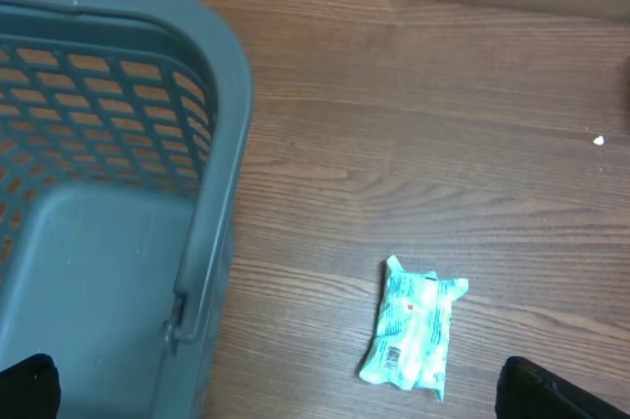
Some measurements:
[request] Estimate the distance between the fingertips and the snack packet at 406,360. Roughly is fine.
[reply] about 34 centimetres
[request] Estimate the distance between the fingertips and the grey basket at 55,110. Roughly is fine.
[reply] about 31 centimetres
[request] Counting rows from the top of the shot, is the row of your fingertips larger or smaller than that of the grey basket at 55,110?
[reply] larger
